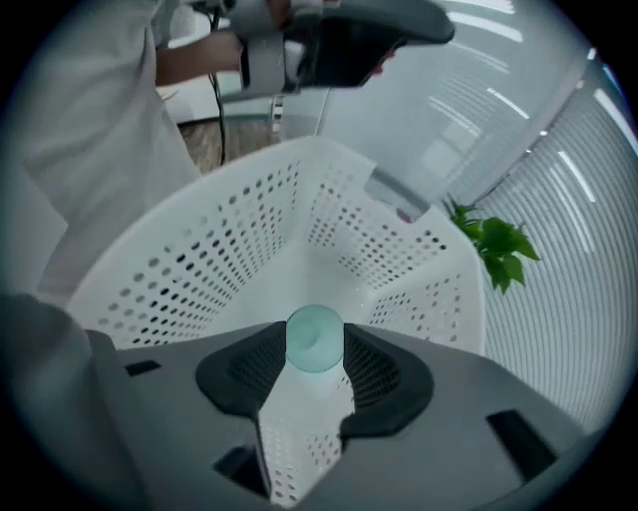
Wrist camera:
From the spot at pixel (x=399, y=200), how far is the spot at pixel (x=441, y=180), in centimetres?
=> 22.3 cm.
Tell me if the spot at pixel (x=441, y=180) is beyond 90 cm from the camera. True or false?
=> False.
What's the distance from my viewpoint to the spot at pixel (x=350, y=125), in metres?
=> 0.768 m.
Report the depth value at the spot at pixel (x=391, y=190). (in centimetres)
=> 67.7 cm.
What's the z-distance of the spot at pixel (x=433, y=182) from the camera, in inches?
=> 18.5 in.
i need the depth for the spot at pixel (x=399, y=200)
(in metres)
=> 0.648 m.
